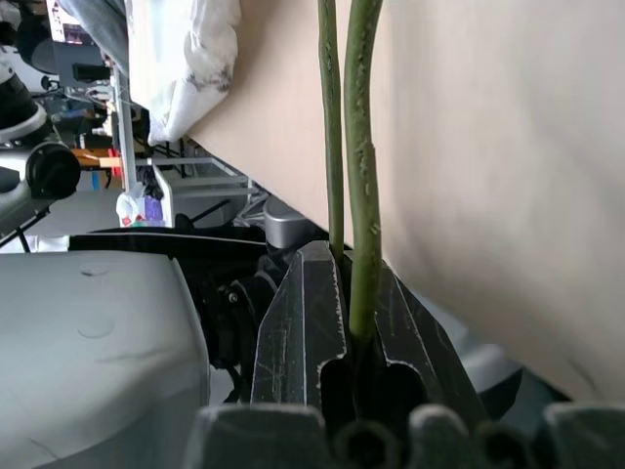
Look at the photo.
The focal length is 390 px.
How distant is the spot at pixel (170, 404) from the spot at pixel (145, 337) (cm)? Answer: about 4.1 centimeters
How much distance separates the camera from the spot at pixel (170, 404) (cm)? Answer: about 21.6 centimeters
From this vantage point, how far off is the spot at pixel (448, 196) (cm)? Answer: about 8.7 centimeters
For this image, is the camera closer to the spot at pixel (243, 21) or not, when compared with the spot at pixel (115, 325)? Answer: yes
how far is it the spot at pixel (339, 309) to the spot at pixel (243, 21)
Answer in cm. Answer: about 15.8 centimeters
